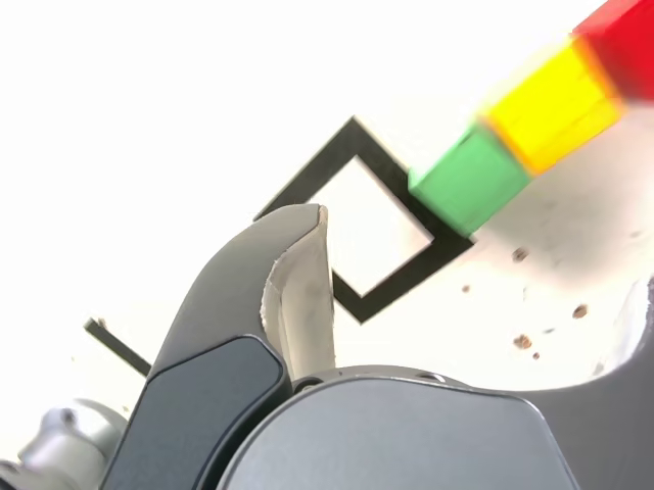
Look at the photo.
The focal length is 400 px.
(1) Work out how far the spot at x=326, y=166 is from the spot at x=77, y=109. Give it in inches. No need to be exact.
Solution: ~7 inches
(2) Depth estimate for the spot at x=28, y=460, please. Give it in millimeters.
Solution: ~348 millimeters
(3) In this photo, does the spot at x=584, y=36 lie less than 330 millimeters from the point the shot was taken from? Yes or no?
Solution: yes
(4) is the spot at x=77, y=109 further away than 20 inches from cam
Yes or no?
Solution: no
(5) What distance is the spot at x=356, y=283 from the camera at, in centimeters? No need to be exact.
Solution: ~27 centimeters
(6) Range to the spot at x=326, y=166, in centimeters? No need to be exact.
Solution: ~24 centimeters
